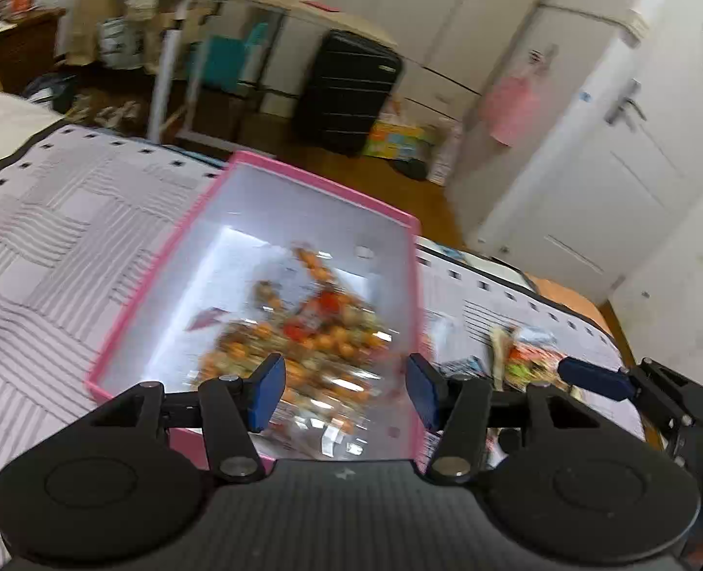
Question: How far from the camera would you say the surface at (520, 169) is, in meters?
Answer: 1.258 meters

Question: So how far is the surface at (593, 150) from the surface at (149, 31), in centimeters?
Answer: 177.9 centimeters

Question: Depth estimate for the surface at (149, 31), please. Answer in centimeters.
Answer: 96.9 centimeters

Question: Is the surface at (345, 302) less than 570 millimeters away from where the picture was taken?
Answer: Yes

